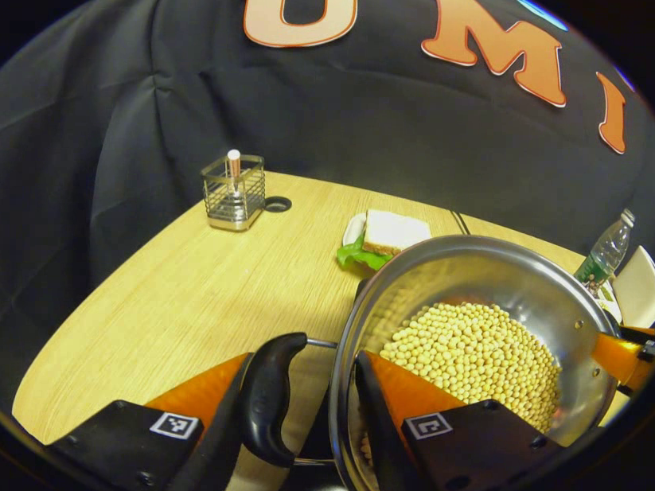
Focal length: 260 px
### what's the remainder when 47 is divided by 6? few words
remainder of 5

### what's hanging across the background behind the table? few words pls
a black cloth backdrop

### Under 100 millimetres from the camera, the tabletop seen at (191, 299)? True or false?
false

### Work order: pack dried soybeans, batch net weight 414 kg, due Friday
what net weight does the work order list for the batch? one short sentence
The batch net weight is 414 kg.

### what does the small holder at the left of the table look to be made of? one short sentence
It looks like metal mesh.

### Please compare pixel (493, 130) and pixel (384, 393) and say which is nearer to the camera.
pixel (384, 393)

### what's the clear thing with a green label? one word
Bottle

